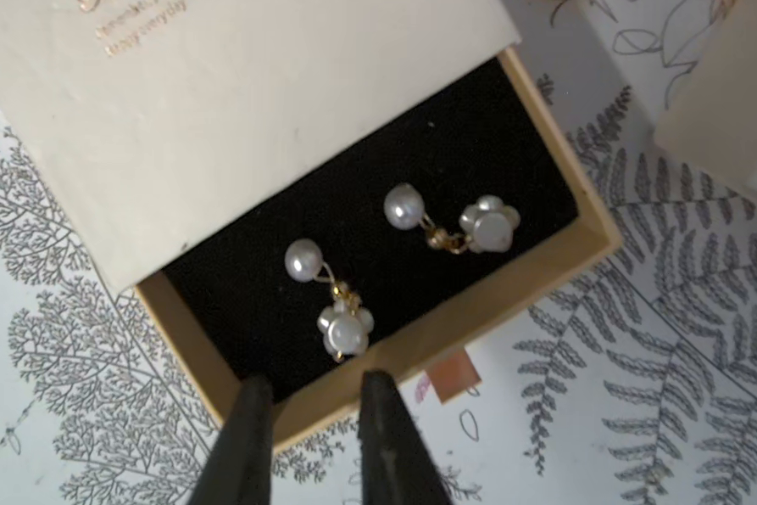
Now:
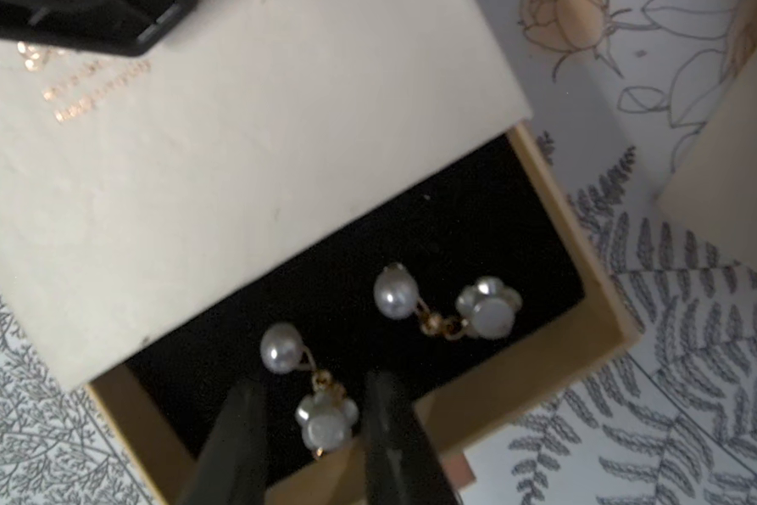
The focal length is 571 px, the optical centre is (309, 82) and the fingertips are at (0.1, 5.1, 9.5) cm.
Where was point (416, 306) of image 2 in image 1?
[422, 220]
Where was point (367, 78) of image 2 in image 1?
[371, 11]
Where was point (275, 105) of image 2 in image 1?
[292, 37]
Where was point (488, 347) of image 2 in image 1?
[490, 261]
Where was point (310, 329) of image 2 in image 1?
[329, 246]
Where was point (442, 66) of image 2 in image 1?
out of view
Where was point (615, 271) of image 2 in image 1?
[615, 203]
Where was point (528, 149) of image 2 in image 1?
[520, 74]
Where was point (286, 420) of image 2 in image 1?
[309, 327]
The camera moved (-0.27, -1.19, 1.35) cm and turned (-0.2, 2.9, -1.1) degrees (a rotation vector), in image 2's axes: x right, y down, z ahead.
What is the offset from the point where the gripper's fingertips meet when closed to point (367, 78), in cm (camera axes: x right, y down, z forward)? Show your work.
In image 1: (371, 11)
Lens distortion: small, but non-square pixels can throw off triangulation
Depth by eye: about 9.2 cm
Right of the camera = (x - centre x) * depth / focal length = (367 - 309) * 9.2 / 571 = 0.9 cm
Down from the camera = (y - centre y) * depth / focal length = (78 - 82) * 9.2 / 571 = -0.1 cm
From the fingertips = (right, down, depth) - fingertips = (0.9, -0.1, 9.2) - (0.1, 5.1, 9.5) = (0.8, -5.2, -0.3) cm
Between the fingers? no
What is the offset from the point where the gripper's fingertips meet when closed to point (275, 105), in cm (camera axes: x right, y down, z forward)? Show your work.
In image 1: (292, 37)
Lens distortion: small
With the camera's turn undone = (292, 37) rotated by (0.2, -2.9, 1.1) degrees = (264, 34)
Parallax in y = 34 - 105 = -71 px
Pixels from centre = 34 - 82 = -48 px
Depth = (focal length * move down - pixels from centre * move ahead) / parallax = (571 * (-1.19) - (-48) * 1.35) / (-71) = (-679.49 - (-64.8)) / (-71) = -614.69 / (-71) = 8.7 cm
Right of the camera = (x - centre x) * depth / focal length = (275 - 309) * 8.7 / 571 = -0.5 cm
Down from the camera = (y - centre y) * depth / focal length = (105 - 82) * 8.7 / 571 = 0.4 cm
From the fingertips = (right, down, depth) - fingertips = (-0.5, 0.4, 8.7) - (0.1, 5.1, 9.5) = (-0.6, -4.7, -0.8) cm
Between the fingers? no
